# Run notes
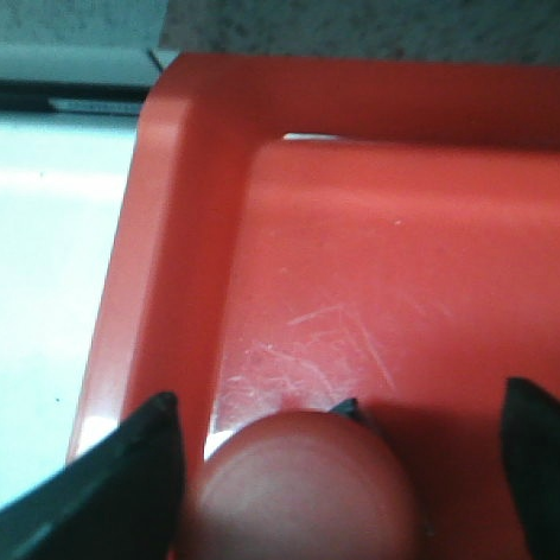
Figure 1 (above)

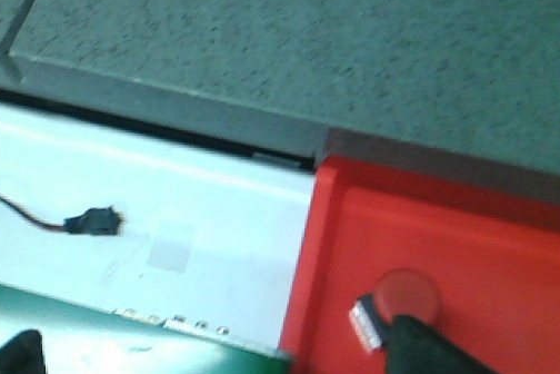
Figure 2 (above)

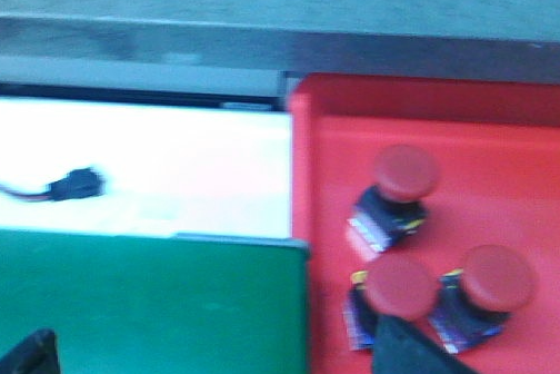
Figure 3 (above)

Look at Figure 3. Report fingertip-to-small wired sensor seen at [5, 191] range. The small wired sensor seen at [5, 191] is 13.7 inches away.
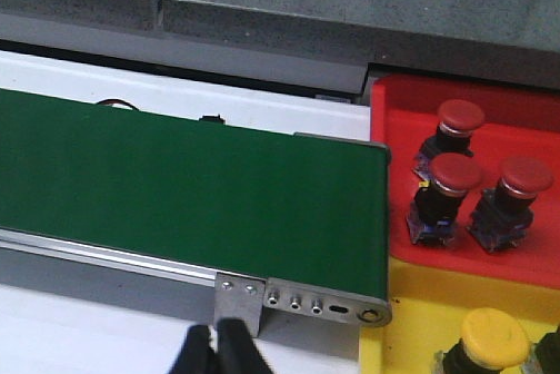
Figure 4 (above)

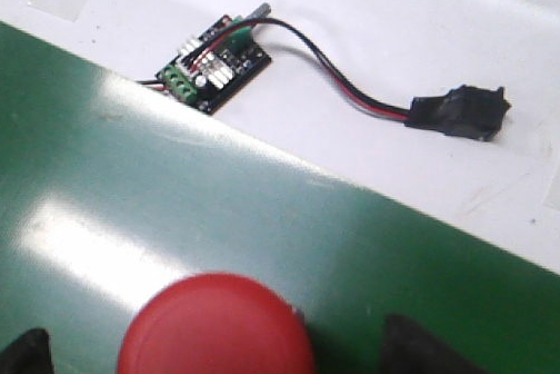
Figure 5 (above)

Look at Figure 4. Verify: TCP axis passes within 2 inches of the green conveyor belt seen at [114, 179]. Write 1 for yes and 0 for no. 0
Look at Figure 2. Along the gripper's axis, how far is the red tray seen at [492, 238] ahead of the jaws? Close to 10.9 inches.
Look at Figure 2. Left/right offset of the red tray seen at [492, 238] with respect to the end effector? Approximately 8.0 inches right.
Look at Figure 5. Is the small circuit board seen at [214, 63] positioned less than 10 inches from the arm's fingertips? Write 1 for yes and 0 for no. 1
